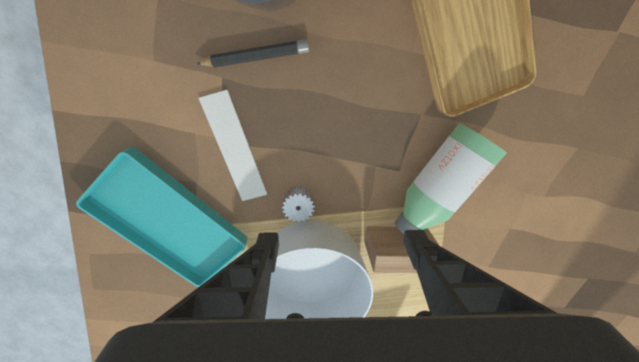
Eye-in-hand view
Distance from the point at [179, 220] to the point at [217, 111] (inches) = 5.2
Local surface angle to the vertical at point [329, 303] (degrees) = 8
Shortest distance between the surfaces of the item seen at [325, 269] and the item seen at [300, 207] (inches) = 0.3
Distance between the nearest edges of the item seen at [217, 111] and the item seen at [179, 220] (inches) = 1.2
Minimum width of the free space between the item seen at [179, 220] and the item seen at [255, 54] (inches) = 4.3
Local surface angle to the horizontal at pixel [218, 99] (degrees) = 0
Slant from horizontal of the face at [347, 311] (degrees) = 86
